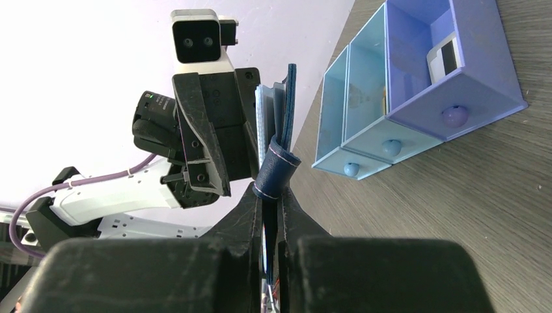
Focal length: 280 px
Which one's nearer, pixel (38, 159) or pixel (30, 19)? Pixel (30, 19).
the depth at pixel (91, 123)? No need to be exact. 69 cm.
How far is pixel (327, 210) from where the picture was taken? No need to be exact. 47 cm.
